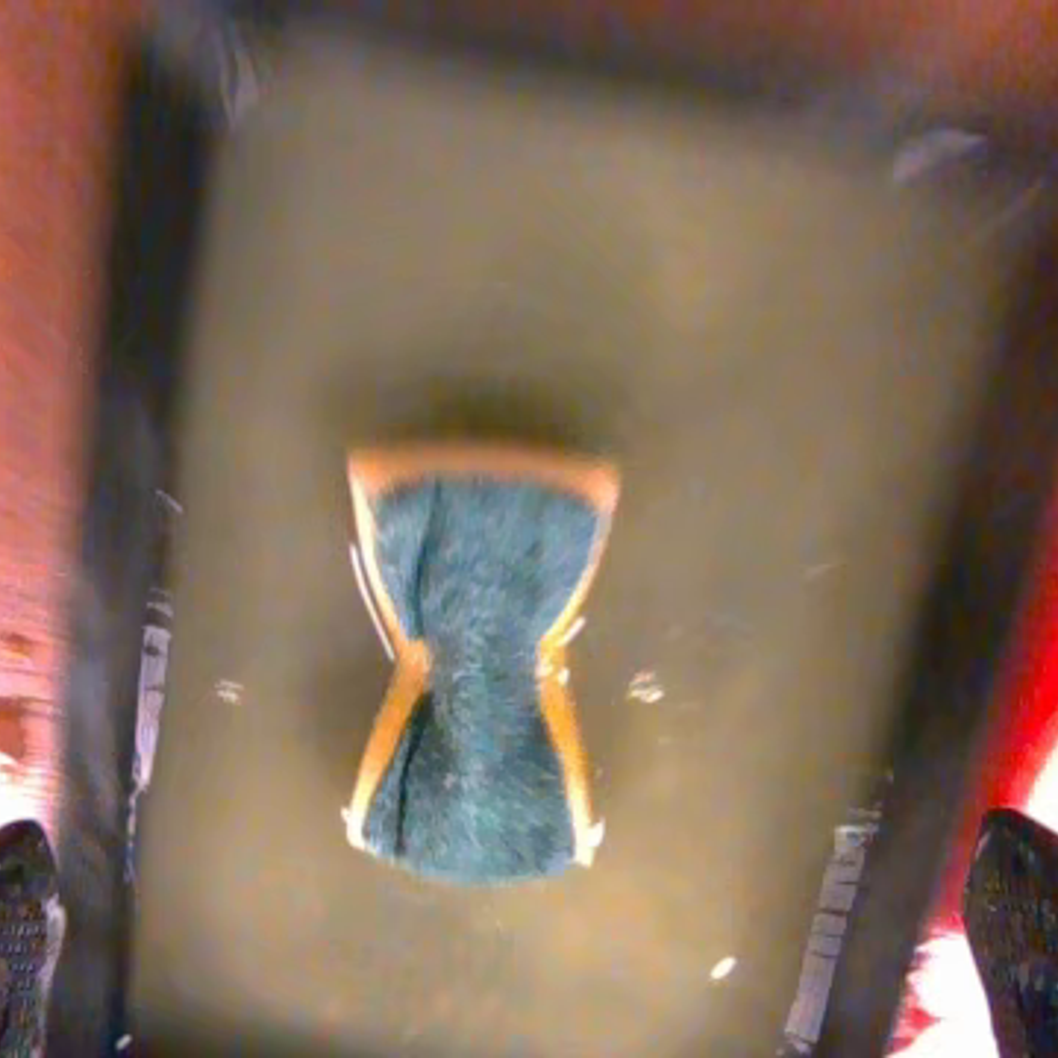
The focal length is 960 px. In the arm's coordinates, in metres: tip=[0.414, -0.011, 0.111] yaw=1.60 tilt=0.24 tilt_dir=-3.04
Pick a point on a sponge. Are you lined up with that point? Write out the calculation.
Sponge: pixel (480, 518)
Going straight down, the gripper lands at: (525, 593)
Error right in the image ~ -0.009 m
Error up in the image ~ 0.015 m
Image right, in the arm's axes = (cos(yaw), sin(yaw)) = (cos(1.60), sin(1.60)) = (-0.029, 1.000)
Image up, in the arm's axes = (-sin(yaw), cos(yaw)) = (-1.000, -0.029)
Move = error right * image right + error up * image up = -0.009 * (-0.029, 1.000) + 0.015 * (-1.000, -0.029) = (-0.015, -0.009) m
Target = tip + move = (0.414, -0.011) + (-0.015, -0.009) = (0.399, -0.020) m
Distance to move = sqrt((-0.015)**2 + (-0.009)**2) = 0.017 m
Lined up (within 0.02 m)? 0.017 < 0.02, so yes
